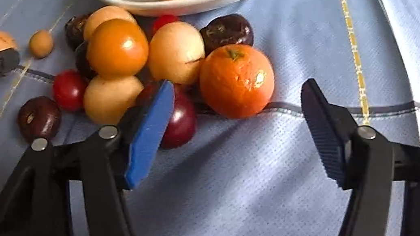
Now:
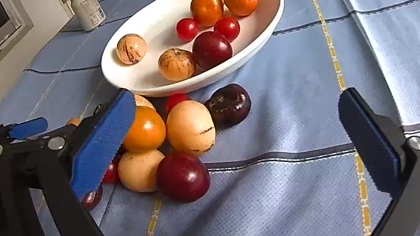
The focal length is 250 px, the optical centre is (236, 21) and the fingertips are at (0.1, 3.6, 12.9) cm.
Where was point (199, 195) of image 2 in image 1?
[182, 141]
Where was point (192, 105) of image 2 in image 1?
[184, 28]
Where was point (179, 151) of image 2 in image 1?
[159, 82]
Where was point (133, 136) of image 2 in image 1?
[107, 55]
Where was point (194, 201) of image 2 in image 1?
[175, 148]
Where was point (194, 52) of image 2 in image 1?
out of view
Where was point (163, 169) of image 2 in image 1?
[140, 103]
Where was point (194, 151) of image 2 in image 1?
[176, 84]
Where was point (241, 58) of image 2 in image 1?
out of view
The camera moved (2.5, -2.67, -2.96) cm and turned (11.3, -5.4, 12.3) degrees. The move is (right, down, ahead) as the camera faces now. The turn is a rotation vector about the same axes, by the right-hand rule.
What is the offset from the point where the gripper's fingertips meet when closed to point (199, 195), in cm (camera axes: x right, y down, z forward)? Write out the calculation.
Match in image 1: (182, 141)
Lens distortion: too large to triangulate
Depth ≈ 14.3 cm
Right of the camera ≈ -2.6 cm
Down from the camera ≈ 12.3 cm
From the fingertips = (right, down, depth) − fingertips = (-2.6, 12.3, 14.3) − (0.1, 3.6, 12.9) = (-2.7, 8.7, 1.4) cm
Would the fingertips close on that exact spot? no
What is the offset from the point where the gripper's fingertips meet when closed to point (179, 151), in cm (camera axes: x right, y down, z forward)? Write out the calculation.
Match in image 1: (159, 82)
Lens distortion: too large to triangulate
Depth ≈ 17.6 cm
Right of the camera ≈ -4.5 cm
Down from the camera ≈ 10.3 cm
From the fingertips = (right, down, depth) − fingertips = (-4.5, 10.3, 17.6) − (0.1, 3.6, 12.9) = (-4.6, 6.7, 4.7) cm
Would the fingertips close on that exact spot? no
